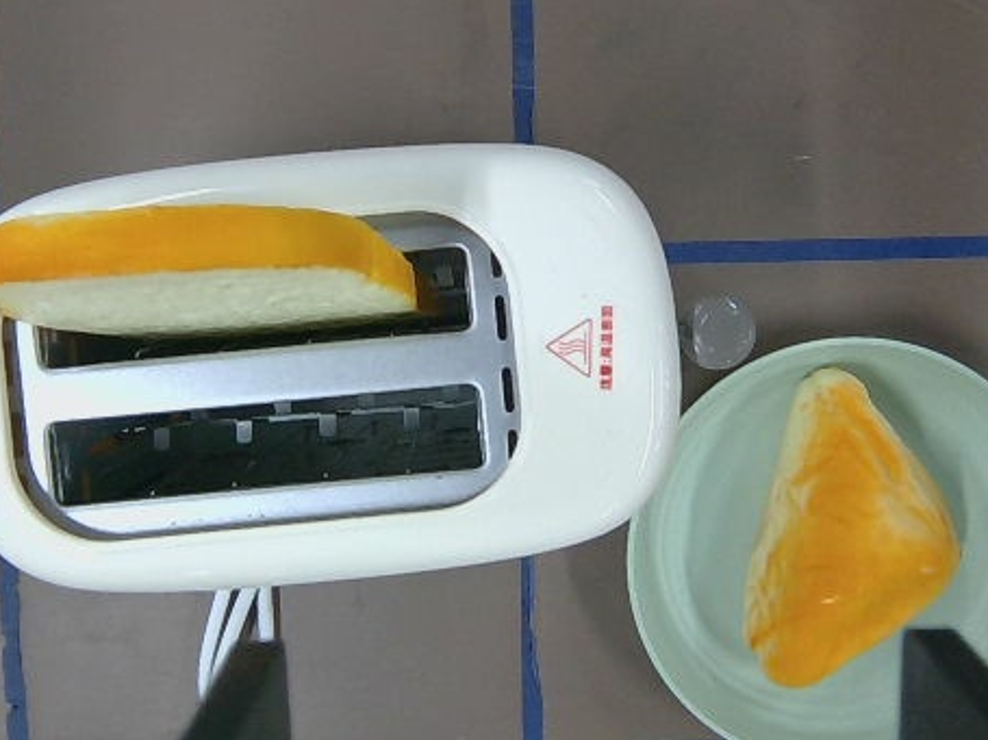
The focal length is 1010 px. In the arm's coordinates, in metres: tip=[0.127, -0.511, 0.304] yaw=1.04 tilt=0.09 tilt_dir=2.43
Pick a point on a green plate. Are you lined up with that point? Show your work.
Green plate: pixel (704, 615)
Spot straight below the gripper: (547, 475)
Gap right in the picture ≈ 0.078 m
Gap up in the picture ≈ -0.101 m
Picture right, in the arm's axes = (cos(yaw), sin(yaw)) = (cos(1.04), sin(1.04)) = (0.506, 0.862)
Picture up, in the arm's axes = (-sin(yaw), cos(yaw)) = (-0.862, 0.506)
Move = gap right × picture right + gap up × picture up = 0.078 × (0.506, 0.862) + (-0.101) × (-0.862, 0.506) = (0.127, 0.016) m
Target = tip + move = (0.127, -0.511) + (0.127, 0.016) = (0.254, -0.495) m
Distance to move = √(0.127² + 0.016²) = 0.128 m
Lined up (within 0.02 m)? 0.128 ≥ 0.02, so no
